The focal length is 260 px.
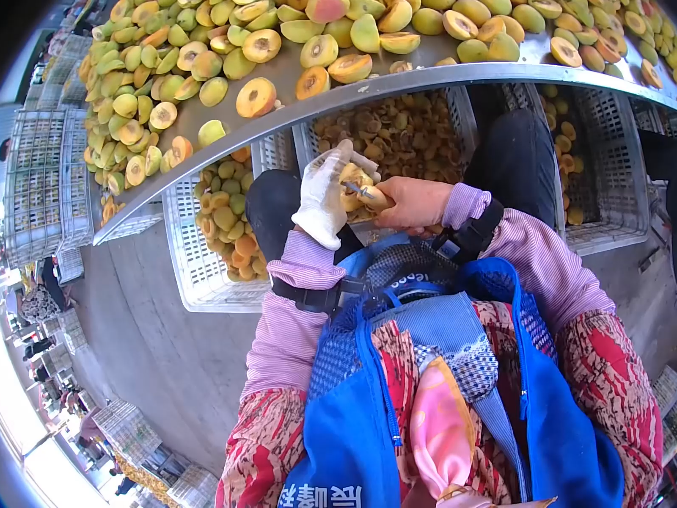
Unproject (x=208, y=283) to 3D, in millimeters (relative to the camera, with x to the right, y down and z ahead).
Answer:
(-431, 93, 781)

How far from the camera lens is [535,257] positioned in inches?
8.25

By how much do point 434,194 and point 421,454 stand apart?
241mm

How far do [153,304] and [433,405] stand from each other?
1.476 metres

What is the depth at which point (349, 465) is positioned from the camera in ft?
0.439

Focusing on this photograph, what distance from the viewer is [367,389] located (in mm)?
163

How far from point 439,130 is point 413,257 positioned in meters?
0.340

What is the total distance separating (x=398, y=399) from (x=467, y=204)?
0.648ft

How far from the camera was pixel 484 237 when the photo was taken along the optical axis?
245 mm

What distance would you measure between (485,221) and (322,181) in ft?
0.606

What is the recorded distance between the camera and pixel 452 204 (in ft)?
0.821

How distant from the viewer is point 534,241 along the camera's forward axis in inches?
8.34

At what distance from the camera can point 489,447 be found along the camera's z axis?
4.49 inches

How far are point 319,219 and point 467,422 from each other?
0.822 ft

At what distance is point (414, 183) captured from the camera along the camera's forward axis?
27.5cm

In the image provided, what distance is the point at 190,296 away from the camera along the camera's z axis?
68.5 centimetres

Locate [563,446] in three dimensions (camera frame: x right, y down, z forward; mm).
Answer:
(133, 116, 76)

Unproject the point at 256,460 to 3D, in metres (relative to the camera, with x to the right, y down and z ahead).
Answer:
(-0.067, 0.156, 0.144)
